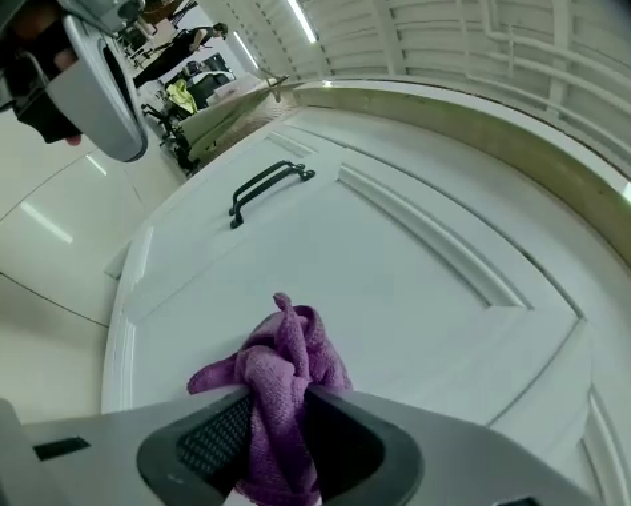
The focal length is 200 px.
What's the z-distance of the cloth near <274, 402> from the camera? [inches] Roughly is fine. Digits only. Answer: 3
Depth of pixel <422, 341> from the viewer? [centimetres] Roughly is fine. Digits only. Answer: 11
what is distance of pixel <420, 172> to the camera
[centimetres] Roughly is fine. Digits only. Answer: 20
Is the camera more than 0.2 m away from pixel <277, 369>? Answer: nope
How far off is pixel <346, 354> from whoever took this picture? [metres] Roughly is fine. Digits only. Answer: 0.12
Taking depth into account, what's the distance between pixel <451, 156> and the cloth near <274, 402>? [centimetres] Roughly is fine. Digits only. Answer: 27
